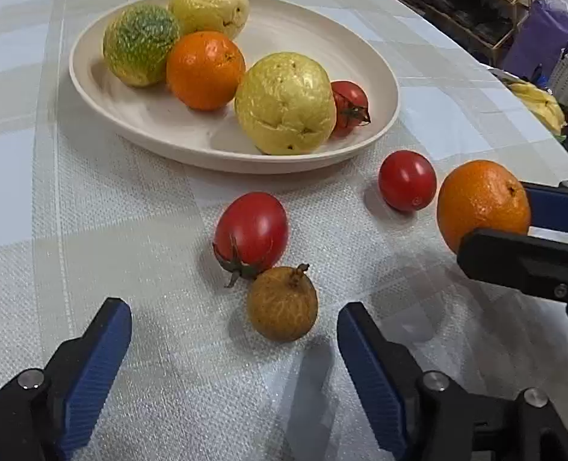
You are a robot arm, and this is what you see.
Which is nearest the camera out of pixel (431, 33) and pixel (540, 105)?
Pixel (431, 33).

What's the length of the vector from pixel (187, 344) to pixel (540, 105)?
86.5 centimetres.

closer to camera: pixel (233, 72) or pixel (187, 344)?
Pixel (187, 344).

Estimate the camera's range to pixel (41, 62).
19.3 centimetres.

Depth check: is pixel (197, 396) in front of pixel (191, 115) from the camera's point of view?
Yes.

How far is pixel (233, 72) from pixel (197, 396)?
14.4 centimetres.

